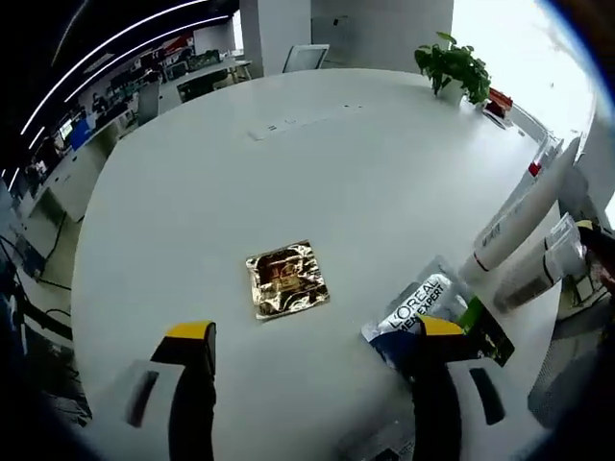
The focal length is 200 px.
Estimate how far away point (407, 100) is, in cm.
50.3
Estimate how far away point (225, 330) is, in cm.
14.8
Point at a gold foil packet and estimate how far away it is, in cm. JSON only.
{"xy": [286, 279], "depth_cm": 17.7}
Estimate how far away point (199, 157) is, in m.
0.30
